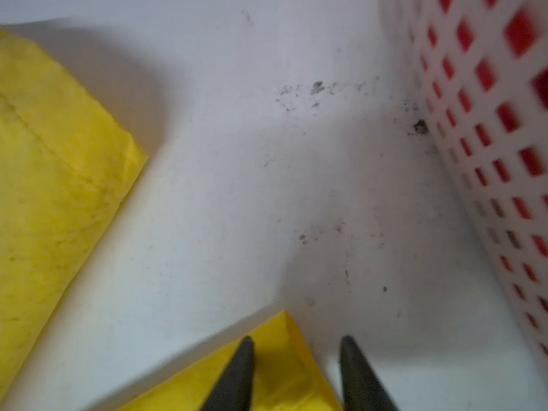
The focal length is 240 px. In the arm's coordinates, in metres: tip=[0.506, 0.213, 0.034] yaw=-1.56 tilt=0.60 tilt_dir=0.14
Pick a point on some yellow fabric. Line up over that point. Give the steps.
Yellow fabric: at (50, 163)
Spot straight below the gripper: (298, 336)
Offset right in the image ≈ -0.093 m
Offset up in the image ≈ 0.067 m
Image right, in the arm's axes = (cos(yaw), sin(yaw)) = (cos(-1.56), sin(-1.56)) = (0.011, -1.000)
Image up, in the arm's axes = (-sin(yaw), cos(yaw)) = (1.000, 0.011)
Move = offset right × image right + offset up × image up = -0.093 × (0.011, -1.000) + 0.067 × (1.000, 0.011) = (0.066, 0.094) m
Goal = tip + move = (0.506, 0.213) + (0.066, 0.094) = (0.572, 0.307) m
Length of the move = √(0.066² + 0.094²) = 0.115 m
Already lined up (within 0.02 m)? 0.115 ≥ 0.02, so no
